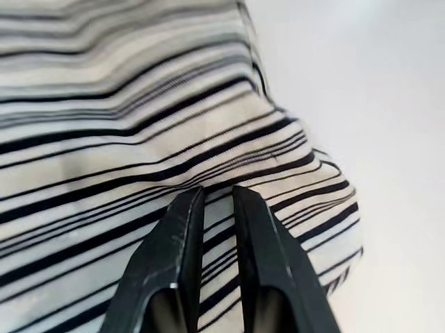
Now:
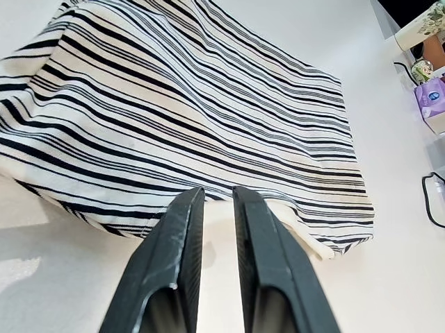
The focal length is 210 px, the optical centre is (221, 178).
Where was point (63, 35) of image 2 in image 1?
out of view
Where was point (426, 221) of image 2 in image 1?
out of view
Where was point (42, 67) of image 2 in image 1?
out of view
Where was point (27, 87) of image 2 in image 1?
out of view
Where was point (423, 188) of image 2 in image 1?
out of view
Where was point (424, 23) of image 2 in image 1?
out of view
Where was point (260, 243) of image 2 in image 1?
on the gripper
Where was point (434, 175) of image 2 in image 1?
out of view
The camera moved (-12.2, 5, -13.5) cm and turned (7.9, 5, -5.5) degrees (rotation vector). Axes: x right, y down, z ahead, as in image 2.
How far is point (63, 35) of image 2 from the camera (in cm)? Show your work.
Same point in image 1: out of view, so can't triangulate
Depth ≈ 13.9 cm
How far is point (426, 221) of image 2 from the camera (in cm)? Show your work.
Same point in image 1: out of view, so can't triangulate
Depth ≈ 36.2 cm
